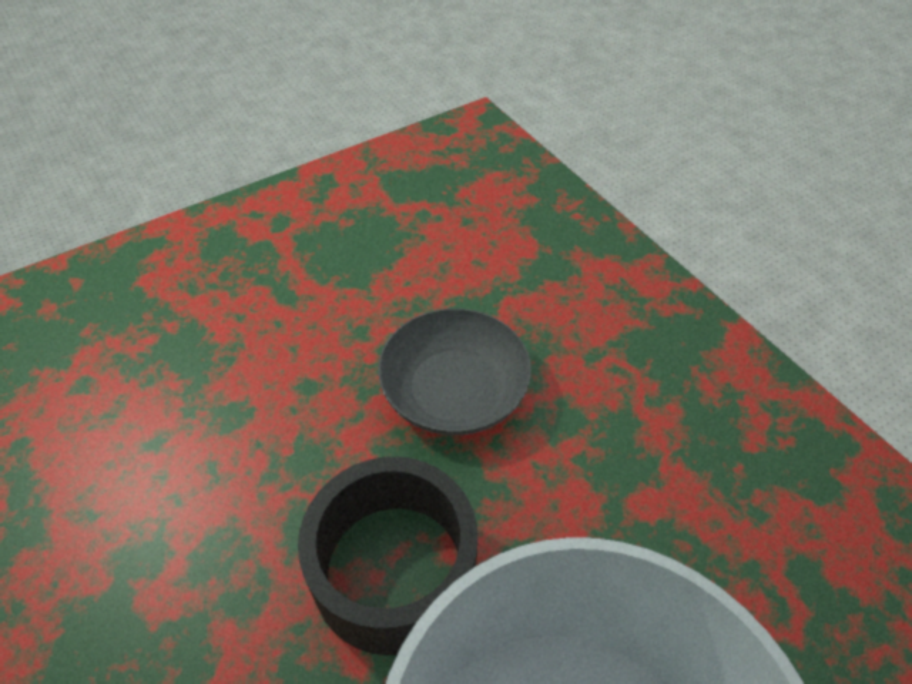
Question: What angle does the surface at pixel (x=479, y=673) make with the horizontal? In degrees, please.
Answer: 0°

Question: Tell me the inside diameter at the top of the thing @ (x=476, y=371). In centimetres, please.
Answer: 9.8cm

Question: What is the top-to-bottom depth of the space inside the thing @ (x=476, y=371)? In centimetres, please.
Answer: 2.2cm

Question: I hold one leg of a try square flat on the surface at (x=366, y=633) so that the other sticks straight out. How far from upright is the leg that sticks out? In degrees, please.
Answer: 90°

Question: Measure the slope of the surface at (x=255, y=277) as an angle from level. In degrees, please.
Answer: 0°

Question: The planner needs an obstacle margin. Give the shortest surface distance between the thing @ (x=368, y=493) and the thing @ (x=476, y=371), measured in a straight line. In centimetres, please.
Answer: 3.5cm

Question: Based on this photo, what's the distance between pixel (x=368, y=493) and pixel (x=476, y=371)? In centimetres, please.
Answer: 12.5cm

